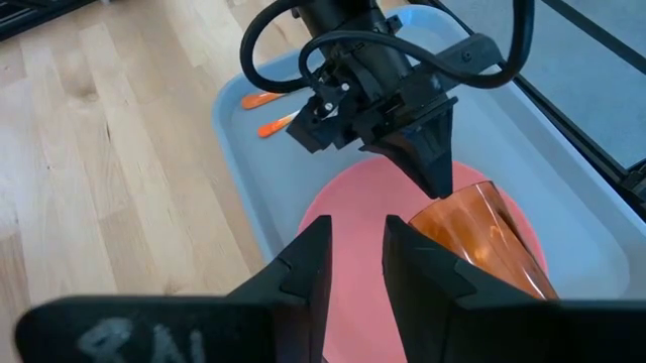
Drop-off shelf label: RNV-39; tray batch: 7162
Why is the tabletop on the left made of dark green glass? It isn't dark green glass; the tabletop looks like light-coloured wood.
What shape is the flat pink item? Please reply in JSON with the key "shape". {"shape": "round"}
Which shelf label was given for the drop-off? The drop-off shelf label is RNV-39.
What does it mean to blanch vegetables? Boil briefly, then chill in ice water.
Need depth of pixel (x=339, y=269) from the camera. 34.3 centimetres
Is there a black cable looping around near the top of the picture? Yes, there is.
